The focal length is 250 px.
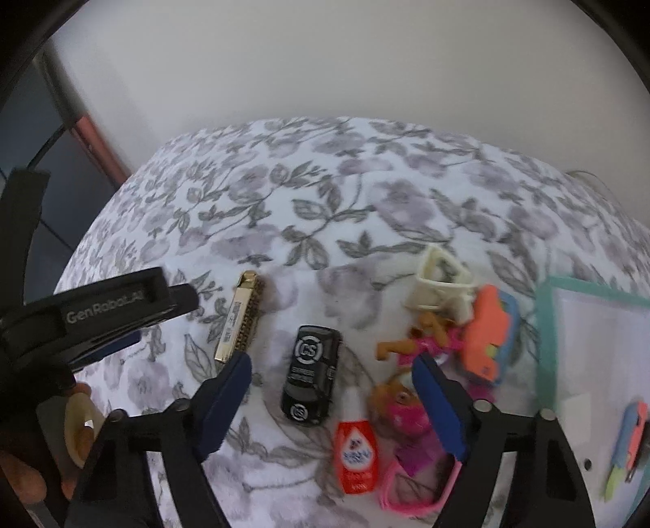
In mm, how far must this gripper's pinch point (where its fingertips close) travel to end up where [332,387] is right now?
49

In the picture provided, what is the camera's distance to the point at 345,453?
13.2 centimetres

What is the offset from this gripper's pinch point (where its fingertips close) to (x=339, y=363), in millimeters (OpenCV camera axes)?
(7, 21, 50)

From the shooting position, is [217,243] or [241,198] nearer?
[217,243]

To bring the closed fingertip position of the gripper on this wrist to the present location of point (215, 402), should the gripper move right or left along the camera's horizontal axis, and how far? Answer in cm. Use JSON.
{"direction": "left", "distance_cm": 4.0}

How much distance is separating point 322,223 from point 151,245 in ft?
0.85

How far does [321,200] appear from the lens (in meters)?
0.26

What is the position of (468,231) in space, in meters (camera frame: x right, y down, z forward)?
(0.134, -0.052, 0.210)

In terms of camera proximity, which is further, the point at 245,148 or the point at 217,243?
the point at 245,148

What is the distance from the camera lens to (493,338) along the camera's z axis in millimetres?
145

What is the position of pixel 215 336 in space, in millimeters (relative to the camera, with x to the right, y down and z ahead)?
(-103, 45, 207)

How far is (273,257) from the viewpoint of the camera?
23.5 centimetres

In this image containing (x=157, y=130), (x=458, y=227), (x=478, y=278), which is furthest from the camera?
(x=157, y=130)

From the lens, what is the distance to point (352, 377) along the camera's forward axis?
0.566 feet

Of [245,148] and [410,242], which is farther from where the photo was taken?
[245,148]

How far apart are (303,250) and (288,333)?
0.261 feet

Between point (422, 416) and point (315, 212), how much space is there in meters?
0.21

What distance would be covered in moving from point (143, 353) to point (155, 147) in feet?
2.90

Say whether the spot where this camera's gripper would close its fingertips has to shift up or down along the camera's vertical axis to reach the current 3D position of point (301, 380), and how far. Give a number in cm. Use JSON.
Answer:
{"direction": "down", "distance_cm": 2.5}

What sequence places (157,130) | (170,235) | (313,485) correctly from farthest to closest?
(157,130)
(170,235)
(313,485)

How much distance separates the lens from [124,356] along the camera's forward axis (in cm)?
21.5

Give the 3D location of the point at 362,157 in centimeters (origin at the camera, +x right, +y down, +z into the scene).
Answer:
(4.4, -16.6, 29.1)

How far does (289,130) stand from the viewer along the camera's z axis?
0.37m

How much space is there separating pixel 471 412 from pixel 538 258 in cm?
20.5

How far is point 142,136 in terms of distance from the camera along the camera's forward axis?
2.078ft

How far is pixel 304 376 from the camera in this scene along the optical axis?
154mm

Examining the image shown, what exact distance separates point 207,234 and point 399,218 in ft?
0.73
